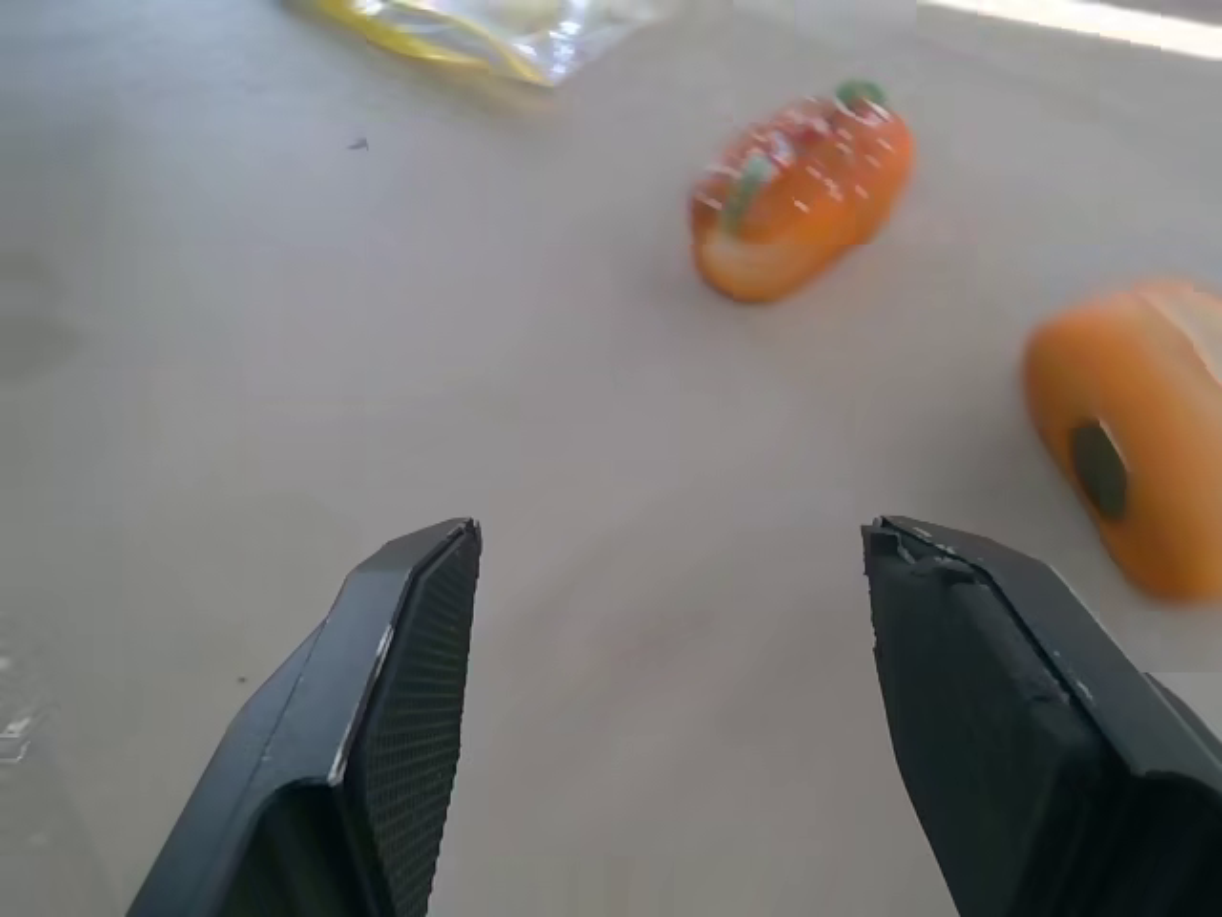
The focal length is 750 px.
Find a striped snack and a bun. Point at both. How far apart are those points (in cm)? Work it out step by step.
Striped snack: at (797, 186), depth ~ 19.6 cm
Bun: at (1127, 432), depth ~ 15.4 cm
Gap in the image plane ~ 8.9 cm
Depth gap = 19.6 - 15.4 = 4.2 cm
Total distance = sqrt(gap in the image plane**2 + depth gap**2) = sqrt(8.9**2 + 4.2**2) = 9.8 cm
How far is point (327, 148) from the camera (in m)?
0.278
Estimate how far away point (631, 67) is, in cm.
30.6
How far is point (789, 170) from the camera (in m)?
0.196
